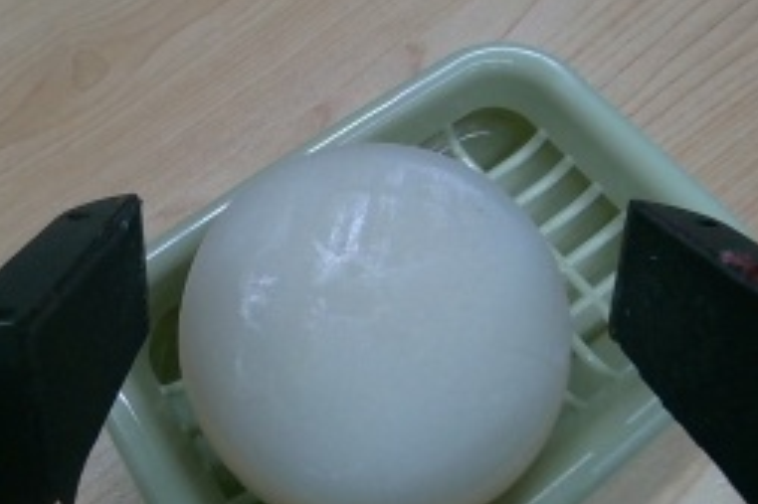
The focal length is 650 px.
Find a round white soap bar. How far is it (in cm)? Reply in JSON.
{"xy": [374, 326], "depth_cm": 9.9}
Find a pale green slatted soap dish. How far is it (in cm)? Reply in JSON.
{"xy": [499, 108], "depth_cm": 15.1}
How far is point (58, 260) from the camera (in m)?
0.077
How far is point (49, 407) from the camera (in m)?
0.068
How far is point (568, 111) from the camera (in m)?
0.141
